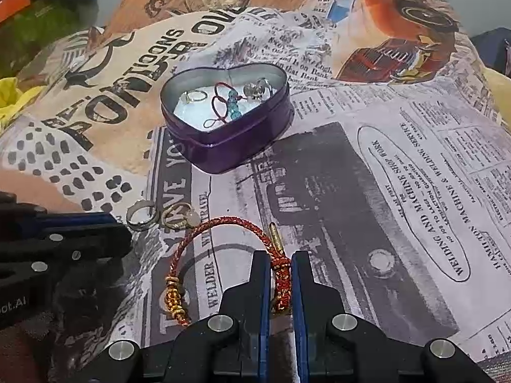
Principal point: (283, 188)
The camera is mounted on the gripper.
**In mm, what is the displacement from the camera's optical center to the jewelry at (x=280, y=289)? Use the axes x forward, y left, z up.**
124, -2, -43

